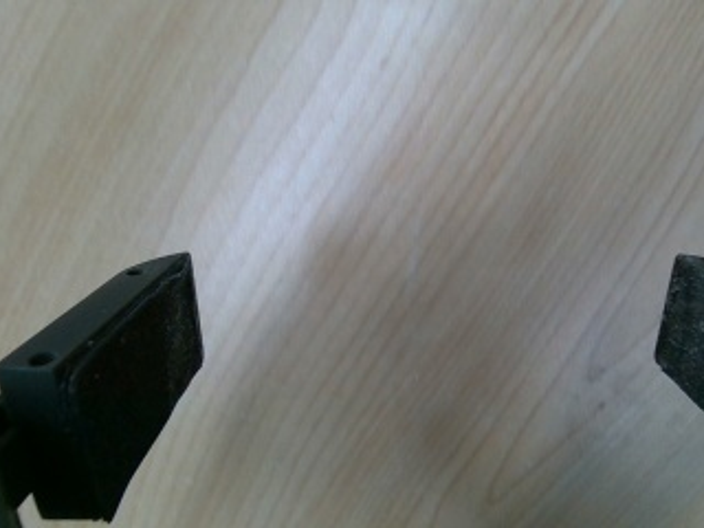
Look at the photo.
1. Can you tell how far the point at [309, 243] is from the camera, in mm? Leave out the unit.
138
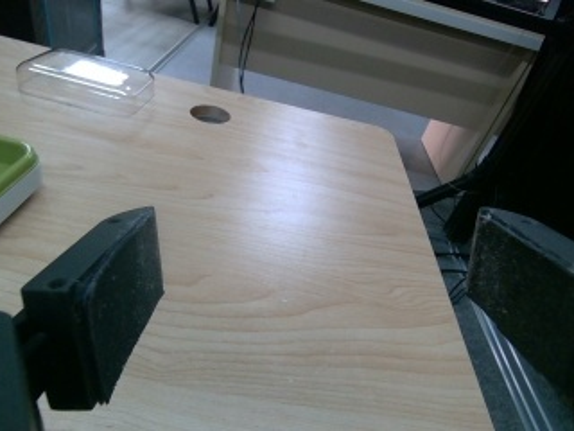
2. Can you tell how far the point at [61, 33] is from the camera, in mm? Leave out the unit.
1363
